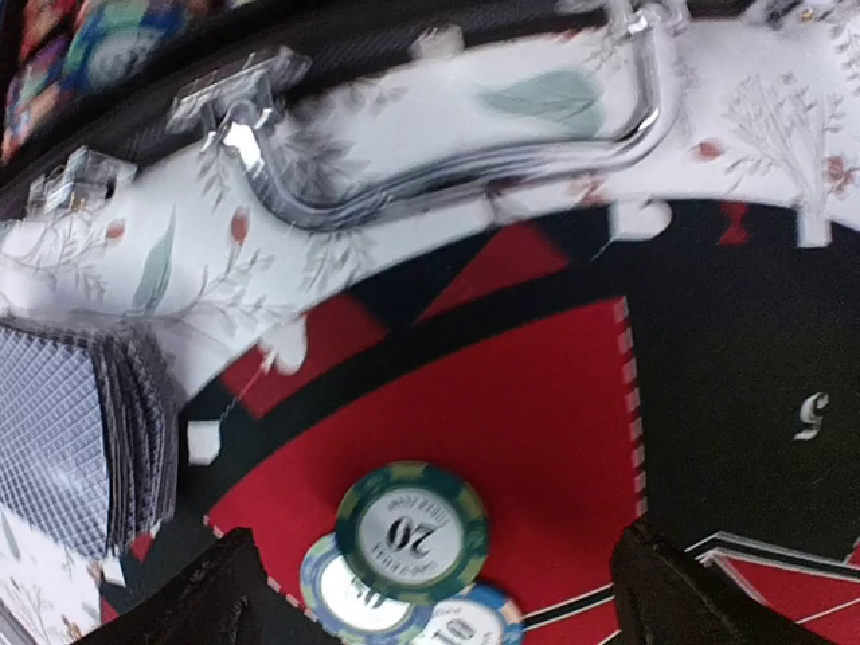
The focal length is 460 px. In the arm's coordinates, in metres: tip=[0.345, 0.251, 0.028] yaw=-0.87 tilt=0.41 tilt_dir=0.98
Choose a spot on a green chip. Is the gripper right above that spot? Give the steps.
Green chip: at (413, 531)
Going straight down, the gripper lands at: (444, 524)
Offset right in the picture ~ -0.008 m
Offset up in the picture ~ -0.002 m
Picture right, in the arm's axes = (cos(yaw), sin(yaw)) = (cos(-0.87), sin(-0.87)) = (0.645, -0.764)
Picture up, in the arm's axes = (-sin(yaw), cos(yaw)) = (0.764, 0.645)
Move = offset right * picture right + offset up * picture up = -0.008 * (0.645, -0.764) + (-0.002) * (0.764, 0.645) = (-0.007, 0.005) m
New position = tip + move = (0.345, 0.251) + (-0.007, 0.005) = (0.338, 0.256) m
Length of the move = sqrt((-0.007)**2 + 0.005**2) = 0.009 m
Lined up (within 0.02 m)? 0.009 < 0.02, so yes
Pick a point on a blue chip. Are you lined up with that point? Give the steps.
Blue chip: at (479, 614)
Going straight down, the gripper lands at: (444, 524)
Offset right in the picture ~ 0.009 m
Offset up in the picture ~ -0.033 m
Picture right, in the arm's axes = (cos(yaw), sin(yaw)) = (cos(-0.87), sin(-0.87)) = (0.645, -0.764)
Picture up, in the arm's axes = (-sin(yaw), cos(yaw)) = (0.764, 0.645)
Move = offset right * picture right + offset up * picture up = 0.009 * (0.645, -0.764) + (-0.033) * (0.764, 0.645) = (-0.019, -0.028) m
New position = tip + move = (0.345, 0.251) + (-0.019, -0.028) = (0.326, 0.223) m
Length of the move = sqrt((-0.019)**2 + (-0.028)**2) = 0.034 m
Lined up (within 0.02 m)? 0.034 >= 0.02, so no
